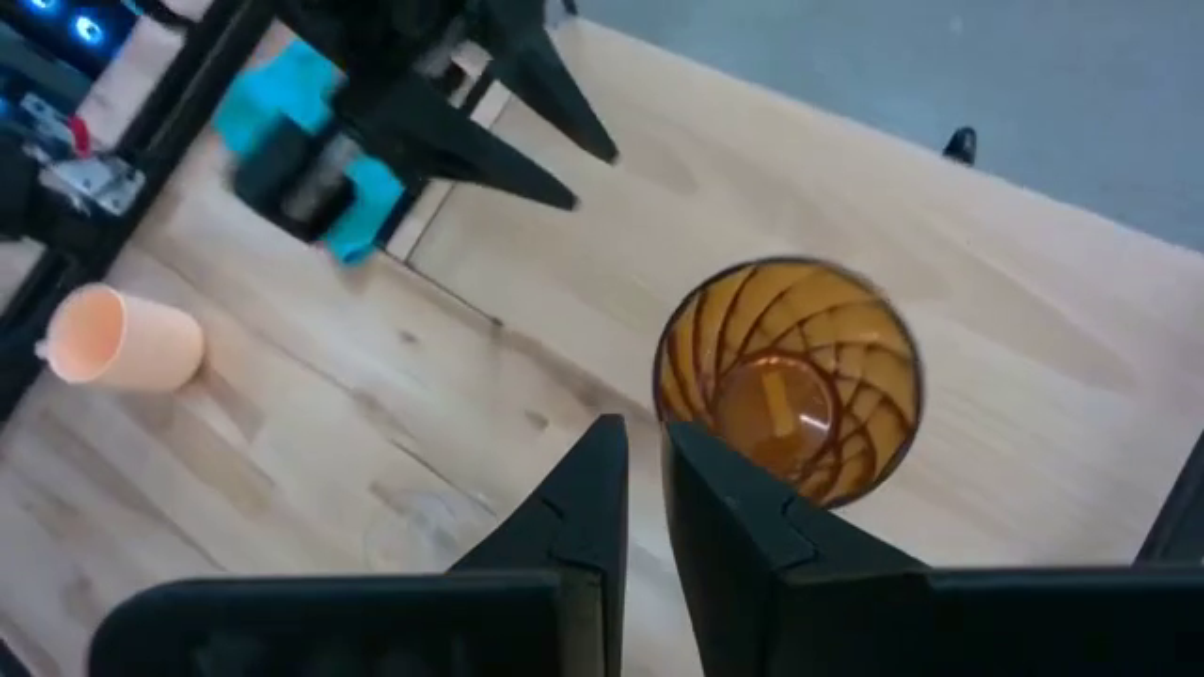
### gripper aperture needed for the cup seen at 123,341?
~77 millimeters

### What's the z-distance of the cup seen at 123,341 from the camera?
~512 millimeters

